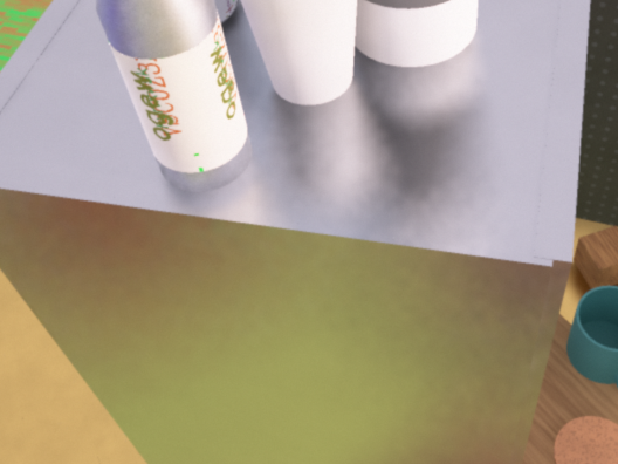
Pick the farther one: the cup near (303, 16) or the mug near (611, 328).
Answer:
The more distant is the mug.
Estimate the distance that separates the coaster near (596, 457) and the spot at (419, 2). [metres] Round it.
Answer:
approx 0.61 metres
how far apart the spot at (330, 341) and the cup near (303, 16)
[metres] Round it.
Answer:
Looks like 0.19 metres.
